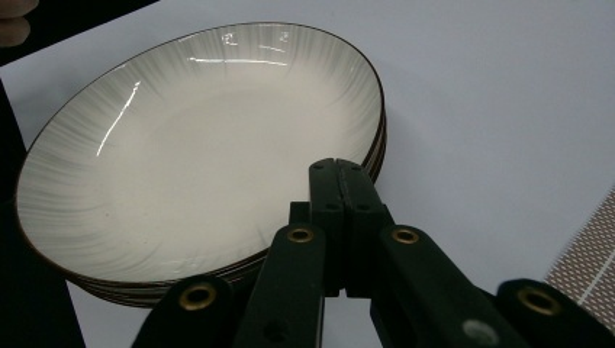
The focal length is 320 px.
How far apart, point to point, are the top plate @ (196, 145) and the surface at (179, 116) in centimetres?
2.9
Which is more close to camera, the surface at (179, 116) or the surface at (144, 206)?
surface at (144, 206)
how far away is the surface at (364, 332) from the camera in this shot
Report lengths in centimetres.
12.7
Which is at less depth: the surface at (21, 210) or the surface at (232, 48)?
surface at (21, 210)
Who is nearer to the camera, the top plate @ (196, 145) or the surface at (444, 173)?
surface at (444, 173)
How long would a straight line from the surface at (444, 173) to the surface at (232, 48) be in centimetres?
16.1
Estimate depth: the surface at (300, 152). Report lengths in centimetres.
18.4
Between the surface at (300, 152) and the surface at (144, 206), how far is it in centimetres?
9.4
